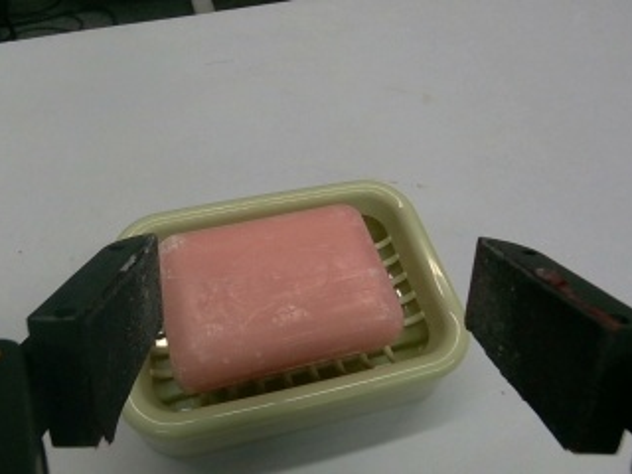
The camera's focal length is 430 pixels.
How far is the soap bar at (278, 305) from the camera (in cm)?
14.6
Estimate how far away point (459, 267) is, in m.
0.198
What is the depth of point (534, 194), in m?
0.222
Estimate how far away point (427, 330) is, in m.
0.157
